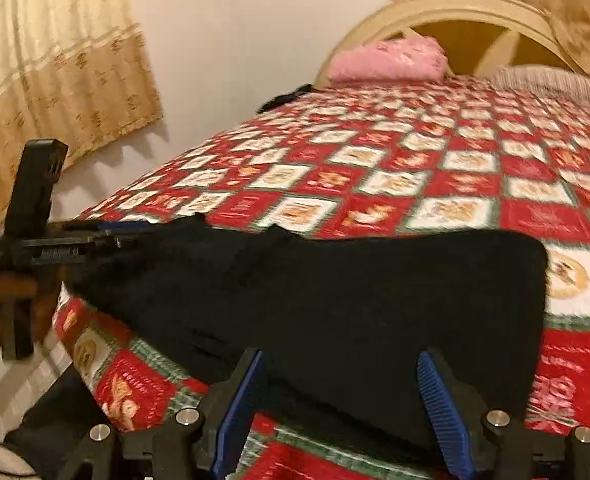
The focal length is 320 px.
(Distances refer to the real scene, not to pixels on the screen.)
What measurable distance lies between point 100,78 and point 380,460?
71.80 inches

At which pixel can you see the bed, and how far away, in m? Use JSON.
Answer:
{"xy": [569, 184], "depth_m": 0.286}

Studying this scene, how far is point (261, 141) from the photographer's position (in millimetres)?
759

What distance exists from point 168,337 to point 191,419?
0.189m

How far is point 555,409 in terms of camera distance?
0.298 ft

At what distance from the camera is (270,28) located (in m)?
1.977

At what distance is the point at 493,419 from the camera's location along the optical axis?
0.060 meters

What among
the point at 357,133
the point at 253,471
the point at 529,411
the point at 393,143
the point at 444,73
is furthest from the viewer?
the point at 444,73

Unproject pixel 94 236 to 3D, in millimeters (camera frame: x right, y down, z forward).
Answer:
(-182, -8, 247)

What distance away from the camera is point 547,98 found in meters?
0.871

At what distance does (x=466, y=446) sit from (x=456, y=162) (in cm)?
44.4

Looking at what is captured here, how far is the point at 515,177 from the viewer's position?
1.096 feet

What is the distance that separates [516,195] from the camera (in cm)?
27.9

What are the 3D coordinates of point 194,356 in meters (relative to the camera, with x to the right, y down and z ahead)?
(-0.077, 0.084, 0.217)

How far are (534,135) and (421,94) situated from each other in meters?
0.605

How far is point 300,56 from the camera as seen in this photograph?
6.509ft

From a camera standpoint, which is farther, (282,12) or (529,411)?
(282,12)

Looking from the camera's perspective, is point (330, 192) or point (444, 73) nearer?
point (330, 192)
